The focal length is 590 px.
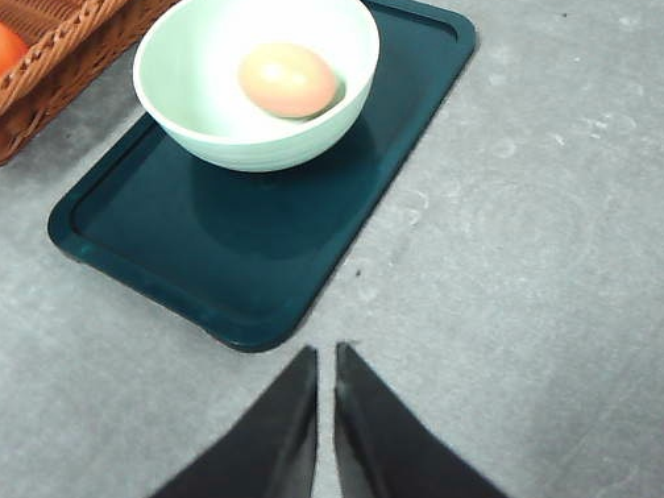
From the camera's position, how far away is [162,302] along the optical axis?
1.002ft

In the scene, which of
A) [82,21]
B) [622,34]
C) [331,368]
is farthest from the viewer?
[622,34]

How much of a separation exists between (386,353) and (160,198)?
6.27 inches

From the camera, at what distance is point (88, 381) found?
29.5cm

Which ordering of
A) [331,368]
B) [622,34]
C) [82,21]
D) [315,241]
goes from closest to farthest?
[331,368], [315,241], [82,21], [622,34]

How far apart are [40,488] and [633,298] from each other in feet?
0.952

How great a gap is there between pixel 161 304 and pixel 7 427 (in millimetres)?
89

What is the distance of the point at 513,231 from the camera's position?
1.050 ft

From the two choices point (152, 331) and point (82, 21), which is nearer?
point (152, 331)

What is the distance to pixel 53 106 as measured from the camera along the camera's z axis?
0.380m

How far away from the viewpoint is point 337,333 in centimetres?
29.8

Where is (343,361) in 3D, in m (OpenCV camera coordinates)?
(0.002, 0.022, 0.117)

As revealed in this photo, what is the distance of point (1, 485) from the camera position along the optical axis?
0.894 ft

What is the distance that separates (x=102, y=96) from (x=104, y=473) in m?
0.244

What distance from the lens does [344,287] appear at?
0.311 meters

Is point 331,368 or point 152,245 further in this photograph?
point 152,245

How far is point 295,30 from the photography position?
1.188 ft

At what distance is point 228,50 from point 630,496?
12.34 inches

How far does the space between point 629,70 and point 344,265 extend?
0.729ft

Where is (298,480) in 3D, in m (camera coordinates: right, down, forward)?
(-0.005, 0.033, 0.088)

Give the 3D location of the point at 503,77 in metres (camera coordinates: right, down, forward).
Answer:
(0.110, -0.110, 0.377)

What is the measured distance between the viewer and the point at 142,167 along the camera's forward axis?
0.358 m

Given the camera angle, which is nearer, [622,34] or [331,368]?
[331,368]
